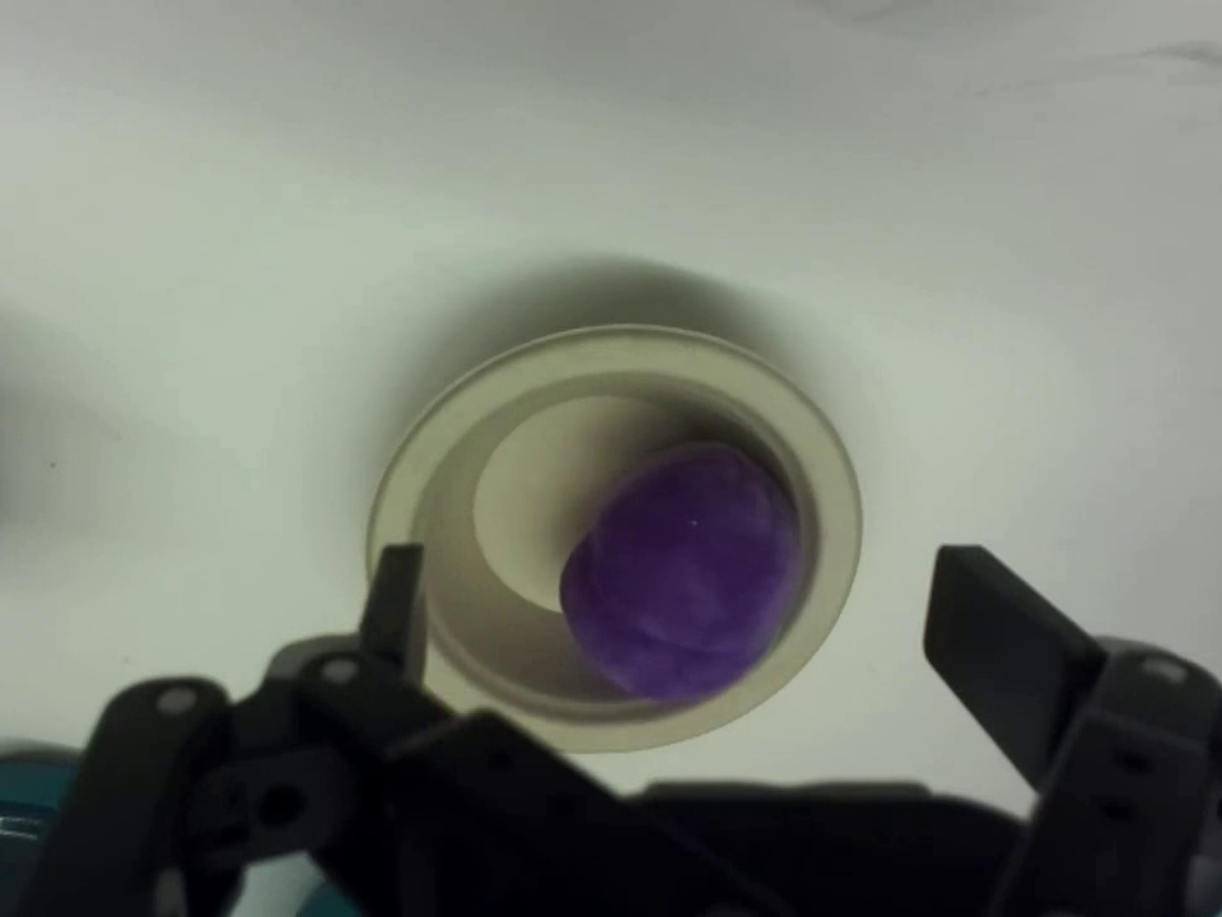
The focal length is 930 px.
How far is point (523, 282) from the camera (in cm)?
29.8
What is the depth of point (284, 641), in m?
0.357
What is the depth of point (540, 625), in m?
0.345
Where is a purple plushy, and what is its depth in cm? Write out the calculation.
Pixel: (680, 581)
Opposite edges: (607, 677), (770, 473)
Size in the image = √((770 − 607)² + (677 − 473)²) = 261 px
Physical size ≈ 8.1 cm
Depth = focal length × physical size / size in the image = 930 × 8.1 / 261 = 28.9 cm
